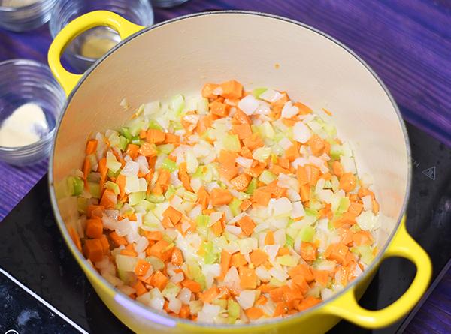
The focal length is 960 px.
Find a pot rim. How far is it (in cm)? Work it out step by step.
Position in the image: (210, 325)
Endpoints: (54, 214), (409, 145)
Size in pixels = sqrt((409 - 54)**2 + (214 - 145)**2) = 362 px
Real size ~ 22.7 cm
Depth = focal length * real size / size in pixels = 960 * 22.7 / 362 = 60.2 cm
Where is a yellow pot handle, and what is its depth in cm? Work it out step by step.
Position in the image: (400, 305)
Endpoints: (354, 323), (424, 251)
Size in pixels = sqrt((424 - 354)**2 + (323 - 251)**2) = 100 px
Real size ~ 6.2 cm
Depth = focal length * real size / size in pixels = 960 * 6.2 / 100 = 59.5 cm
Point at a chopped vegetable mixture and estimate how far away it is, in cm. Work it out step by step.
Position in the image: (225, 206)
Endpoints: (74, 197), (376, 215)
Size in pixels = sqrt((376 - 74)**2 + (215 - 197)**2) = 303 px
Real size ~ 23.2 cm
Depth = focal length * real size / size in pixels = 960 * 23.2 / 303 = 73.5 cm
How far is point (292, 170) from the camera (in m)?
0.761
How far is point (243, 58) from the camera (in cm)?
77.5
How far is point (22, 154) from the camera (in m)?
0.778
